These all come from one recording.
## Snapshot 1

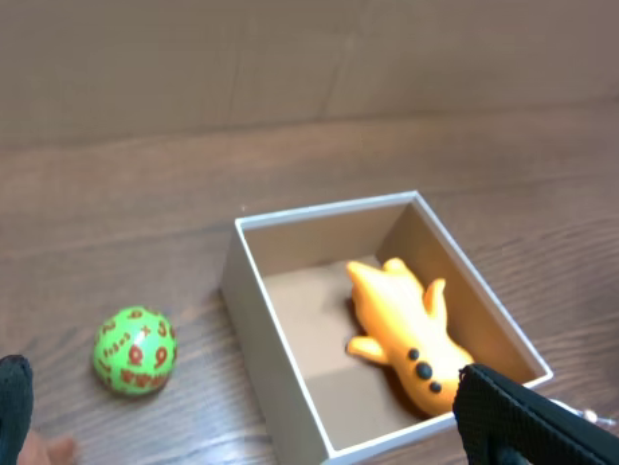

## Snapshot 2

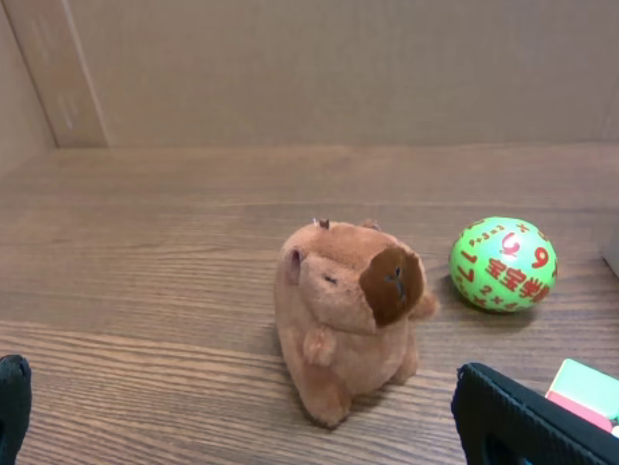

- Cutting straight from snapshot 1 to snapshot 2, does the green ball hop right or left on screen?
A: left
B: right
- B
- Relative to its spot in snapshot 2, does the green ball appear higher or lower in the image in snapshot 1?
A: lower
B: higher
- A
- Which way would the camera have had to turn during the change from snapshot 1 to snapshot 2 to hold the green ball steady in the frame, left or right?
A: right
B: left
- A
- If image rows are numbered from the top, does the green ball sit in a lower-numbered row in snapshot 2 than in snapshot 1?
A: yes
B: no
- A
